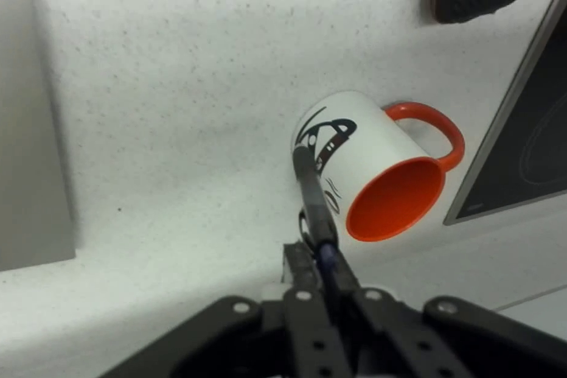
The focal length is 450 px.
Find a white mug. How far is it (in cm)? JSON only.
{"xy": [370, 166], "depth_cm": 31.3}
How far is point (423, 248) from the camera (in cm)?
59.1
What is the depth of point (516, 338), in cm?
10.6
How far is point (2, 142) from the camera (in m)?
0.29
